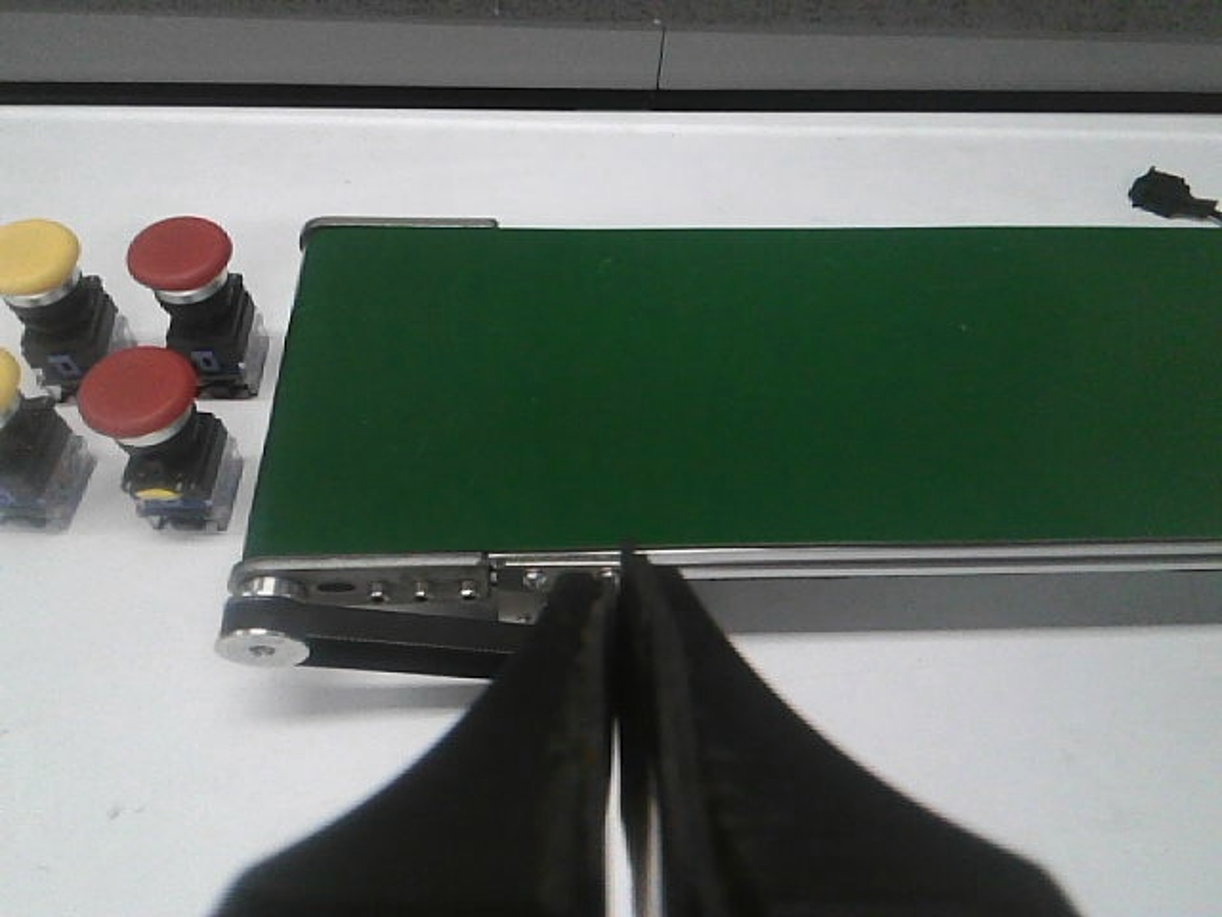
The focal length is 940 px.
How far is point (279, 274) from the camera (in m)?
0.463
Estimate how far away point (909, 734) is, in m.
0.350
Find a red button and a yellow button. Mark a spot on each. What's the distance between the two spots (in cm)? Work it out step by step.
Red button: at (180, 253), depth ≈ 36.9 cm
Yellow button: at (41, 249), depth ≈ 36.8 cm
Difference in the image plane ≈ 5.3 cm
Depth difference = 36.9 − 36.8 = 0.1 cm
Distance = √(difference in the image plane² + depth difference²) = √(5.3² + 0.1²) = 5.3 cm
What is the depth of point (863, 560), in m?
0.317
